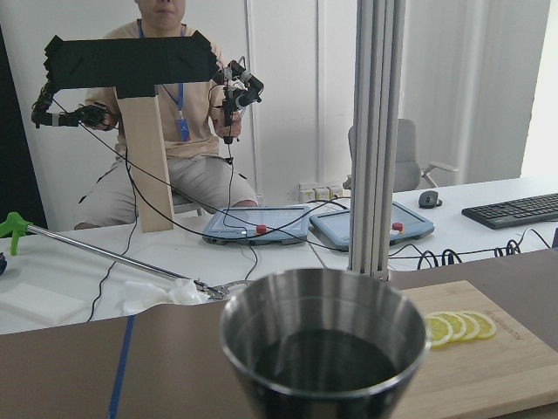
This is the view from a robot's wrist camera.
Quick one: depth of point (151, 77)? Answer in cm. around 109.5 cm
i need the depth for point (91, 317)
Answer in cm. around 82.3 cm
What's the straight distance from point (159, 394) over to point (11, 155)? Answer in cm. around 216.1 cm
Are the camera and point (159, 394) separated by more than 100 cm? no
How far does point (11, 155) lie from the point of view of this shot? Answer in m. around 2.153 m
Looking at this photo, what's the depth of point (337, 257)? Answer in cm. around 103.1 cm
